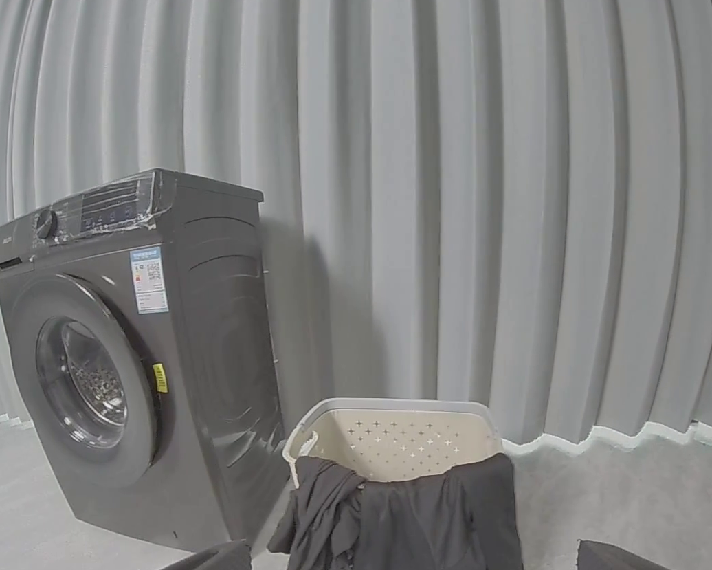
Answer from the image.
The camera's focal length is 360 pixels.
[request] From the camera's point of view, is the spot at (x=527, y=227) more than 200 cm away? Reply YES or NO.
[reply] NO
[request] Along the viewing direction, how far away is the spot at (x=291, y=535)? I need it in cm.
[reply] 49.2 cm
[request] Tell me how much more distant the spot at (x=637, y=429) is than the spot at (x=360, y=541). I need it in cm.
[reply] 48.5 cm
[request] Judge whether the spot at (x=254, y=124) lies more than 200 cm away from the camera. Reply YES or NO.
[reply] NO
